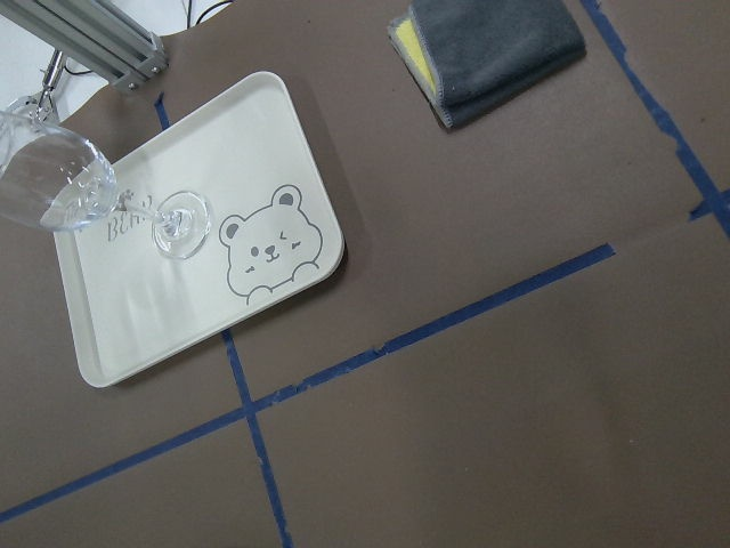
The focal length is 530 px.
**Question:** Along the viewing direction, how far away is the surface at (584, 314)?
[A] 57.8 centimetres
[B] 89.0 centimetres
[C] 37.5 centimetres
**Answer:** [C]

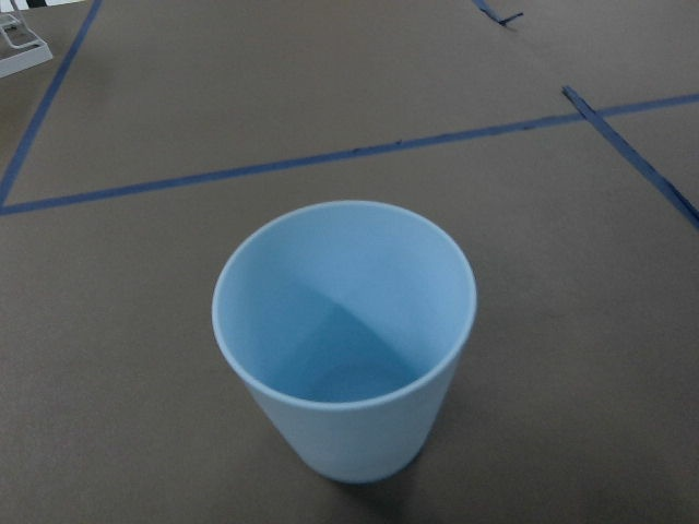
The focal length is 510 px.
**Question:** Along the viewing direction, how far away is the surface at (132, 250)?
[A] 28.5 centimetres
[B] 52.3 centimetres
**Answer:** [A]

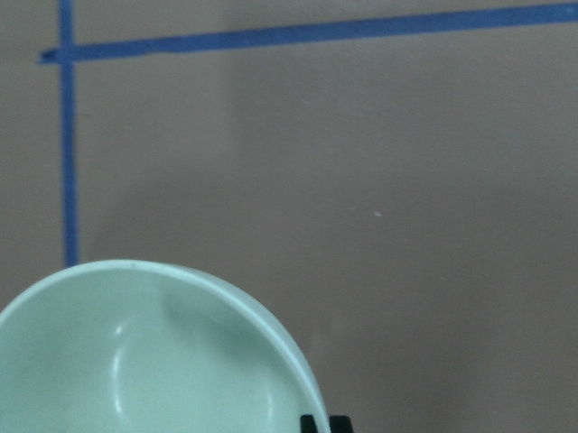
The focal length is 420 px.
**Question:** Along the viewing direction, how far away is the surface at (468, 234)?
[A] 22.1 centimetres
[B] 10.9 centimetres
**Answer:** [A]

